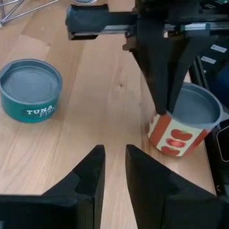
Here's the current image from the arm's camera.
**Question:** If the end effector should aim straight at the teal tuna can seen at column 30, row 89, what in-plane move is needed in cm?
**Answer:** Left: 7.7 cm; up: 0.9 cm.

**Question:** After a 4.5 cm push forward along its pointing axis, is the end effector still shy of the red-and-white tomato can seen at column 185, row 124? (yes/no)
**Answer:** Yes.

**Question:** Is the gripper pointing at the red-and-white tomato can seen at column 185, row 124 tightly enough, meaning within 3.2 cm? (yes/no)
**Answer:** No.

